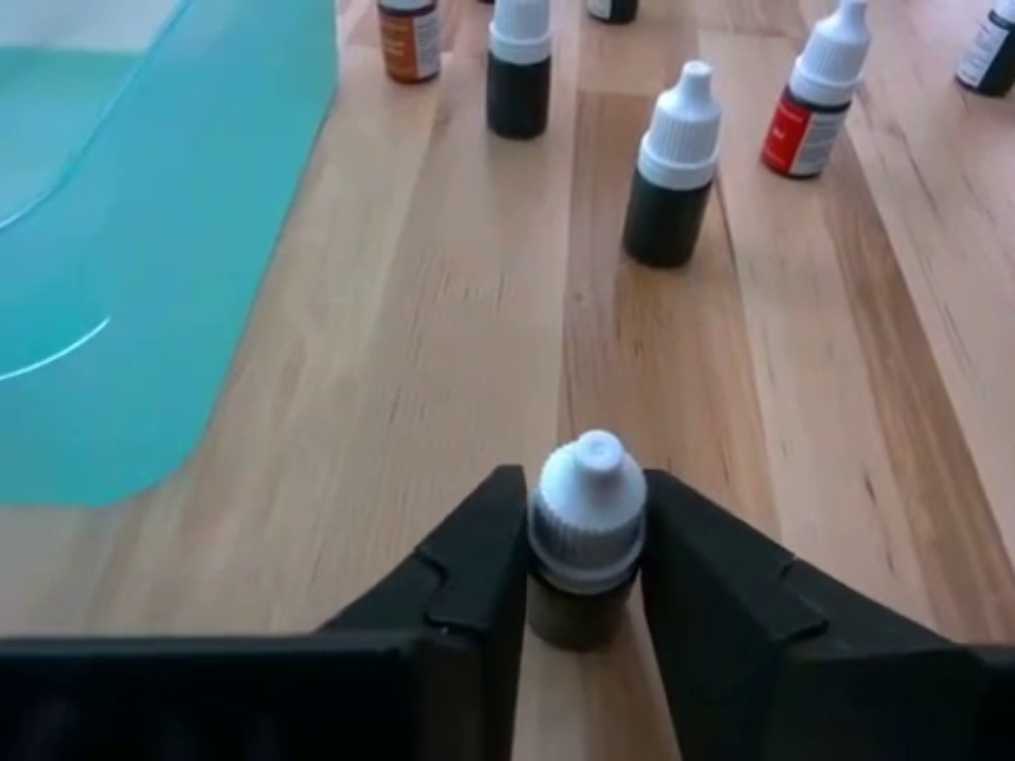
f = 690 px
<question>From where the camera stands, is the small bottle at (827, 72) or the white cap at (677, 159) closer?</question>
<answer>white cap</answer>
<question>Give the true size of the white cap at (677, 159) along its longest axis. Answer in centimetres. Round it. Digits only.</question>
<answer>3</answer>
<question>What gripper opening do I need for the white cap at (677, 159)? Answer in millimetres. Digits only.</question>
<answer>15</answer>
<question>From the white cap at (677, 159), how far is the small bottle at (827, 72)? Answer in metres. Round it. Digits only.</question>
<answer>0.06</answer>
